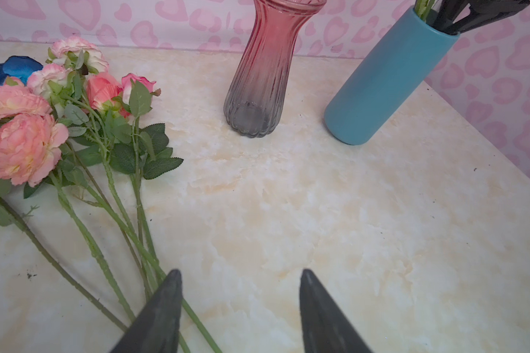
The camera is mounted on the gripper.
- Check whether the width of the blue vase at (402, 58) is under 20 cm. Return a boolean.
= true
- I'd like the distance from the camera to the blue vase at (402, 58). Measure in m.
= 0.348
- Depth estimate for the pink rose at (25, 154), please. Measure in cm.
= 24.6
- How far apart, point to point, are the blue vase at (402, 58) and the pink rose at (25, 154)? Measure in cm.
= 47.5
